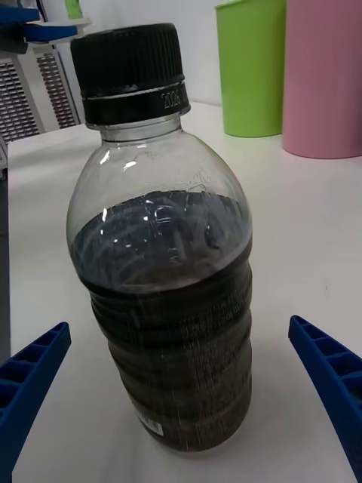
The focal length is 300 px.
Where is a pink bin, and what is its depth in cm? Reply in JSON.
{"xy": [323, 56], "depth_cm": 38.5}
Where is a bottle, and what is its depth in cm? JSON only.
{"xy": [162, 245], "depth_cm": 8.8}
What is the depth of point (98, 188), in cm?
9.3
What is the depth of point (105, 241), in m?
0.091
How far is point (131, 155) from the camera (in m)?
0.090
